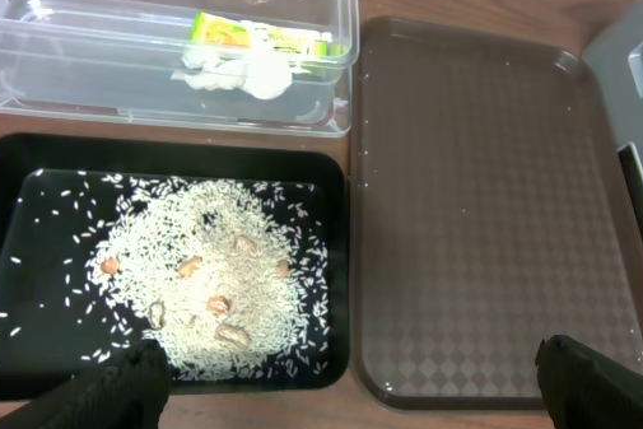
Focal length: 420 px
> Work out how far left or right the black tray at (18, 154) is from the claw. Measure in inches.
Looks like 10.3 in to the left.
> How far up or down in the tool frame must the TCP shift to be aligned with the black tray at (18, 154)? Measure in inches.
Move the gripper 1.1 in down.
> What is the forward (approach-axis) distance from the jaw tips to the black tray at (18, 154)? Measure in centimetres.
Looks like 23.7 cm.
